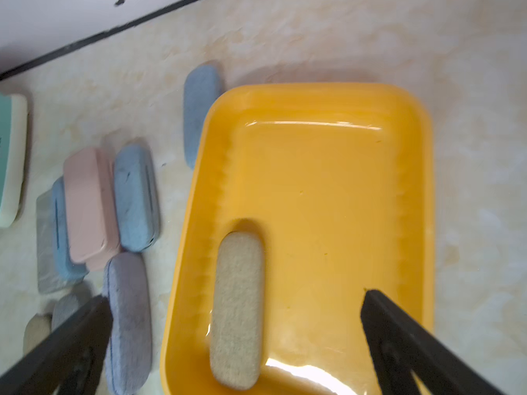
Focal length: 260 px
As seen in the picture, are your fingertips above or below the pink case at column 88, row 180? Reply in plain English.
The fingertips appear below the pink case at column 88, row 180 in the picture.
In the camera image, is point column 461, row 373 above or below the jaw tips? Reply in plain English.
Point column 461, row 373 appears below the jaw tips in the camera image.
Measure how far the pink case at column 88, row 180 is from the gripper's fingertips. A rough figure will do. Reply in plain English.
0.40 meters.
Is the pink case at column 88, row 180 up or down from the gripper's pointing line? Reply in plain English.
Move the gripper down.
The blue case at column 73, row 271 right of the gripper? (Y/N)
N.
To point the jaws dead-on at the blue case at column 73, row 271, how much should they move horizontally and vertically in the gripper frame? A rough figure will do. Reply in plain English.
Move 0.25 meters to the left and 0.23 meters down.
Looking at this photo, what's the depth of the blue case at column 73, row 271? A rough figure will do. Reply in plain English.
Somewhere near 0.40 meters.
